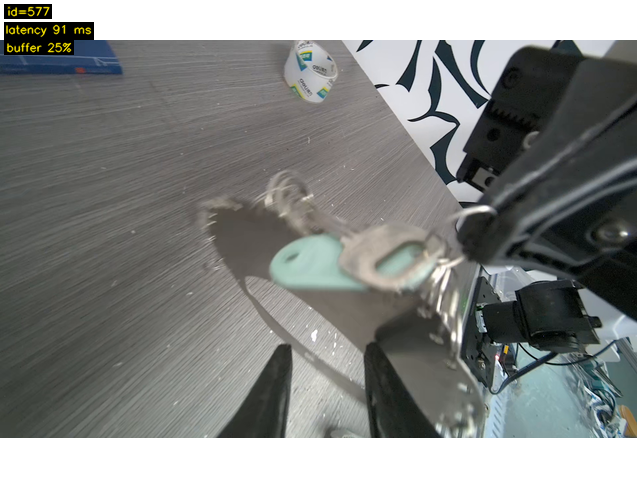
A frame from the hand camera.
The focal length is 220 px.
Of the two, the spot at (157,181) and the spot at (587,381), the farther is the spot at (587,381).
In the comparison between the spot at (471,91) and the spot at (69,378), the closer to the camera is the spot at (69,378).
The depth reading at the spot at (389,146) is 49.3 centimeters.
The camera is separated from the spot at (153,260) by 19.6 centimeters.
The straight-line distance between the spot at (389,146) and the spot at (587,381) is 74.3 centimeters.
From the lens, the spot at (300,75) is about 36.6 centimeters away.
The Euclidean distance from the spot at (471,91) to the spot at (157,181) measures 64.1 centimeters.
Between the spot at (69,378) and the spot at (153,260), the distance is 8.4 centimeters.
